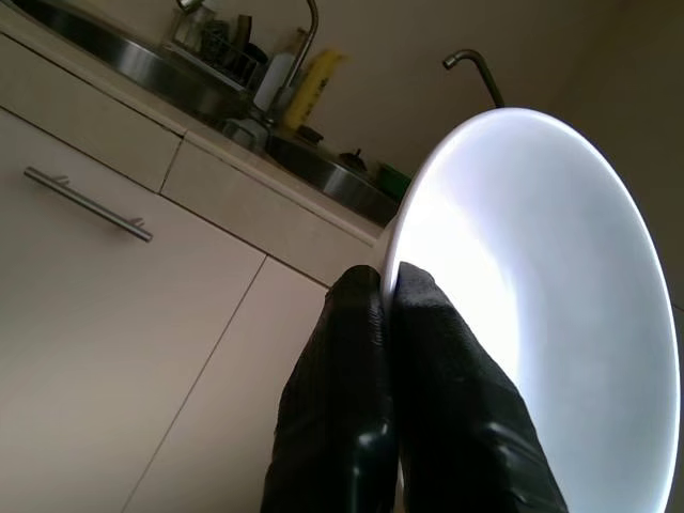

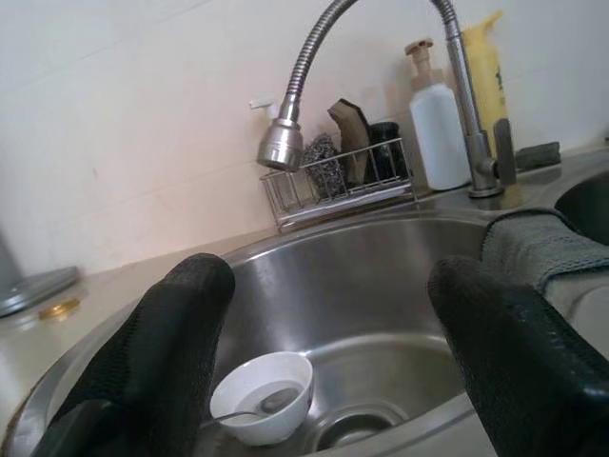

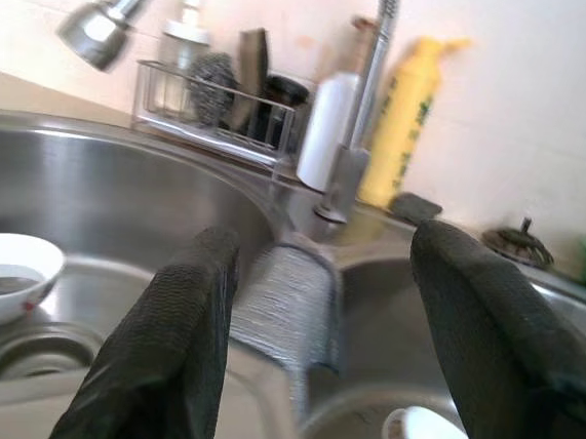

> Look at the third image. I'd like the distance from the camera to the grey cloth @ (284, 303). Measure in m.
0.263
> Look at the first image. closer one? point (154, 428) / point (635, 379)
point (635, 379)
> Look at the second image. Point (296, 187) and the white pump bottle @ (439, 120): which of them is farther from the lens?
point (296, 187)
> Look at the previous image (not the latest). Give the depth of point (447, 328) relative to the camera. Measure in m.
0.097
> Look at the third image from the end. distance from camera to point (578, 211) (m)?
0.156
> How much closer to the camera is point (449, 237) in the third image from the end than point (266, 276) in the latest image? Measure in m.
0.138
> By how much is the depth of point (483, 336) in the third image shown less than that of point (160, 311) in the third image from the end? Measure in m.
0.480
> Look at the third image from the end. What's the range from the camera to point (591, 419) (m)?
0.158
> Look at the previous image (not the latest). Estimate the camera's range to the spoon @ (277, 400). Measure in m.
0.437
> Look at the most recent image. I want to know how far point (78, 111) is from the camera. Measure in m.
0.542
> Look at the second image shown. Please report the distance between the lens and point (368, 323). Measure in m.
0.510
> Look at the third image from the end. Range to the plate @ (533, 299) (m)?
0.170
